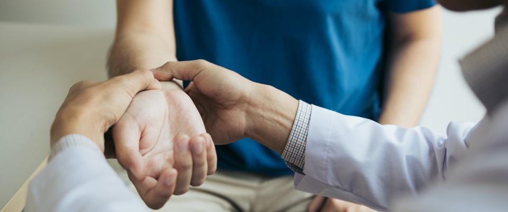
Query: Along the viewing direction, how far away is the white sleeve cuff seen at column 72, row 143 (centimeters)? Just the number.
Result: 43
